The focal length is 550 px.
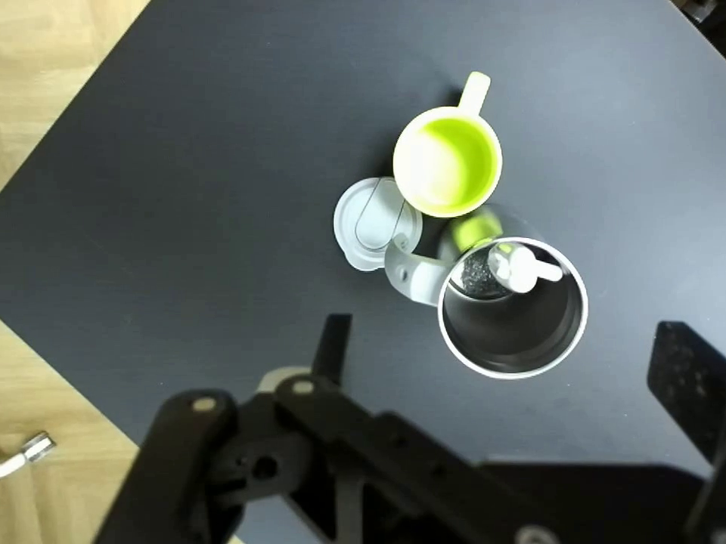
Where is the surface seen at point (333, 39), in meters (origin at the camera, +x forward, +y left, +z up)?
(0.519, 0.026, 0.216)

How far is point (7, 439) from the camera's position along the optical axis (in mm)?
1576

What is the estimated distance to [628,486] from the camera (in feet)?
0.288

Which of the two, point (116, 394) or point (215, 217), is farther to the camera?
point (116, 394)

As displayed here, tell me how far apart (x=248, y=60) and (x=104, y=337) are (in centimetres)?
32.8

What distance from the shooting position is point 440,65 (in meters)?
0.508

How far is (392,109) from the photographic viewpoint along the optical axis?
0.522 m

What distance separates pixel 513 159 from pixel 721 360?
41.1cm

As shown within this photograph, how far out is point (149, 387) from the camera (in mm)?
618

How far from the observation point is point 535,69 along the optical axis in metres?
0.496

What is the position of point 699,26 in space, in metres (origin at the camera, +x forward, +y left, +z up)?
(0.560, -0.353, 0.259)

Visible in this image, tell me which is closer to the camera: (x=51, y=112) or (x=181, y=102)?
(x=181, y=102)

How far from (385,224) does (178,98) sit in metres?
0.234

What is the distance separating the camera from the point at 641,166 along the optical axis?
0.497 meters

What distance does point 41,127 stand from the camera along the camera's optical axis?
138.7 centimetres

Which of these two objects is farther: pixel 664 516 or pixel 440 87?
pixel 440 87

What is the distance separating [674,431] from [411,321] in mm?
287

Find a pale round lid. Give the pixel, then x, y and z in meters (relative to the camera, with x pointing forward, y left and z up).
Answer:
(375, 223), at (0.536, -0.013, 0.047)

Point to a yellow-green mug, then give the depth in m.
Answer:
[447, 162], 0.513 m
